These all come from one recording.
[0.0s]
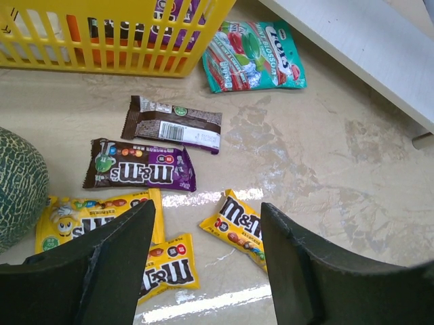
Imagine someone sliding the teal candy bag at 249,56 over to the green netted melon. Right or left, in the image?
Left

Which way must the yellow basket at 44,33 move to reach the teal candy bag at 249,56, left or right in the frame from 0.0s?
Right

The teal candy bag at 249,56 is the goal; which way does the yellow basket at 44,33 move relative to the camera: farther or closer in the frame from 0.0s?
Farther

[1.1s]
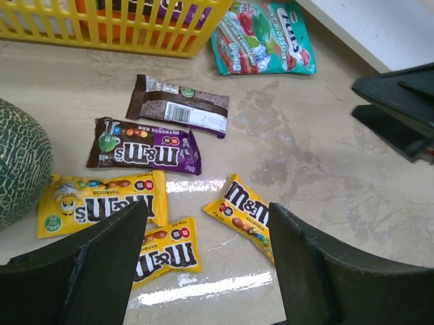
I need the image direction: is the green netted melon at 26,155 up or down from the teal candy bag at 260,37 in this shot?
Down

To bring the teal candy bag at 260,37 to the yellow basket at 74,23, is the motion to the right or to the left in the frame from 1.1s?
Left

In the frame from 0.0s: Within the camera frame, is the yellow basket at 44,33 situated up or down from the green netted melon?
Up

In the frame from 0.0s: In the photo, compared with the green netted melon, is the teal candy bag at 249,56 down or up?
Up

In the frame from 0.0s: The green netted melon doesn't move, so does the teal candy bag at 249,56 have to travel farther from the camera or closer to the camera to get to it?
Closer

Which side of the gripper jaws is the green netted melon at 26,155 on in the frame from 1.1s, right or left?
Left

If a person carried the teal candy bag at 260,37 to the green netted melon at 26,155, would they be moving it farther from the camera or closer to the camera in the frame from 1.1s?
Closer

